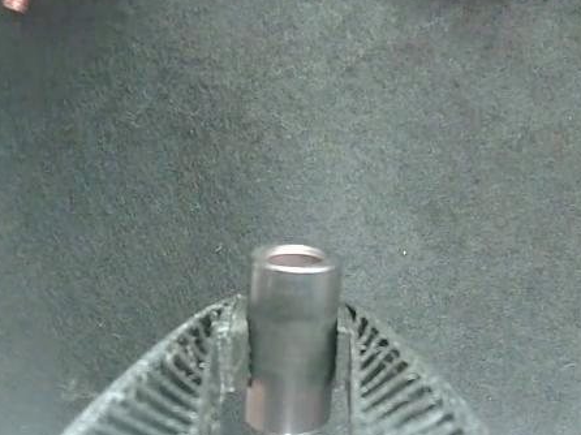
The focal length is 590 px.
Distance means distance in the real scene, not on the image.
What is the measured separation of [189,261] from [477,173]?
0.377ft

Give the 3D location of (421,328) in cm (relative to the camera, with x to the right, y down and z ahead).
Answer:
(4.9, 4.2, 22.1)

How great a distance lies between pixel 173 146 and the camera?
0.764 ft

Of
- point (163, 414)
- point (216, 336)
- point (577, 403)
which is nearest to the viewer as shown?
point (163, 414)

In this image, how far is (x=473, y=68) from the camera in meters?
0.22

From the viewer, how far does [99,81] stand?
237 mm

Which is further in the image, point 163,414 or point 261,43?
point 261,43

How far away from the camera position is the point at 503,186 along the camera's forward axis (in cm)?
22.1

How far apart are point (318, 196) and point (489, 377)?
9.3 centimetres

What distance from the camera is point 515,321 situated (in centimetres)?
21.8

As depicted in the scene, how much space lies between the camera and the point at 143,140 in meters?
0.23

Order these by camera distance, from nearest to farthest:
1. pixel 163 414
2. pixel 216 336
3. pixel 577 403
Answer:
pixel 163 414 < pixel 216 336 < pixel 577 403

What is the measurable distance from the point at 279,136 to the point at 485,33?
87 millimetres

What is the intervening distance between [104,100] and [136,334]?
0.304 ft

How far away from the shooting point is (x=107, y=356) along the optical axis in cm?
23.1

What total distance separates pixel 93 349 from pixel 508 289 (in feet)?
0.53

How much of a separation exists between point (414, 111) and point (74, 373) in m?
0.17

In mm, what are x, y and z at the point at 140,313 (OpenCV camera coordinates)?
(-59, 37, 231)

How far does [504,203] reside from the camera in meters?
0.22

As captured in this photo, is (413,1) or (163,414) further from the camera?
(413,1)

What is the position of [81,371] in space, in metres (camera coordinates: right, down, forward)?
(-0.081, 0.060, 0.231)

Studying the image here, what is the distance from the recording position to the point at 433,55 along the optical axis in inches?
8.87

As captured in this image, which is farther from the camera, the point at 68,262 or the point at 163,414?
the point at 68,262
